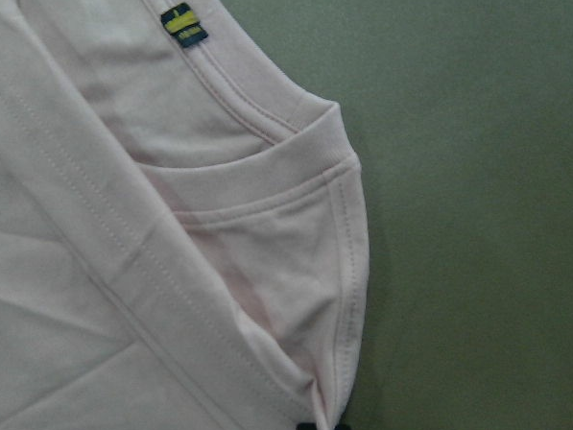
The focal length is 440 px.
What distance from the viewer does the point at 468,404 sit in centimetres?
14.8

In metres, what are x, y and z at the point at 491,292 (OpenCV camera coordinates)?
(0.070, 0.026, 0.151)

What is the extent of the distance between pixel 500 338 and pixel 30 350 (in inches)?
6.39

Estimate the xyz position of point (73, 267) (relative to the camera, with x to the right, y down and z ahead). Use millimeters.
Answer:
(-75, 18, 157)

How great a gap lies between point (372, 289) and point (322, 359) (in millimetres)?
29

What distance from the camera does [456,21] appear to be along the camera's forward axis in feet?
0.530

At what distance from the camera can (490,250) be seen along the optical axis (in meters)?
0.153

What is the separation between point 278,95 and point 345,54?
29mm

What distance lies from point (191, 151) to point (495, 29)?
0.119 meters

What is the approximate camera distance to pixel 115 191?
6.14 inches

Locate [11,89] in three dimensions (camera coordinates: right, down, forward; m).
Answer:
(-0.101, -0.046, 0.163)

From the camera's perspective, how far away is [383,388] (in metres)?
0.150

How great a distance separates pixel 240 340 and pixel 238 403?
0.022m

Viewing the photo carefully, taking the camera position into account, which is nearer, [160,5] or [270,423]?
[270,423]

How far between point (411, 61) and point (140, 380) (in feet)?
0.484

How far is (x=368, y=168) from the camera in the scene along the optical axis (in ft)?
0.517

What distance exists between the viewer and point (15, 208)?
160mm

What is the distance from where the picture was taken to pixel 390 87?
0.160 m

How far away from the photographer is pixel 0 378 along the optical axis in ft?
0.510
